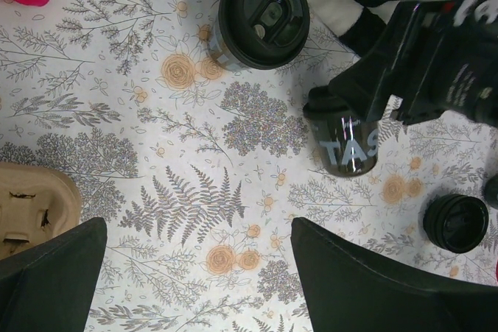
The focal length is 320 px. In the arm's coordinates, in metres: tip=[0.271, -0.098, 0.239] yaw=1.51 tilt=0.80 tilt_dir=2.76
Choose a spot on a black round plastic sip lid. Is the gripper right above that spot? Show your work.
Black round plastic sip lid: at (264, 53)
Going straight down, the gripper lands at: (141, 173)
Offset right in the picture ≈ 0.100 m
Offset up in the picture ≈ 0.116 m
Picture right, in the arm's axes = (cos(yaw), sin(yaw)) = (cos(1.51), sin(1.51)) = (0.061, 0.998)
Picture up, in the arm's axes = (-sin(yaw), cos(yaw)) = (-0.998, 0.061)
Move = offset right × picture right + offset up × picture up = 0.100 × (0.061, 0.998) + 0.116 × (-0.998, 0.061) = (-0.110, 0.107) m
Target = tip + move = (0.271, -0.098) + (-0.110, 0.107) = (0.161, 0.009) m
Distance to move = √((-0.110)² + 0.107²) = 0.153 m
Lined up (within 0.02 m)? 0.153 ≥ 0.02, so no
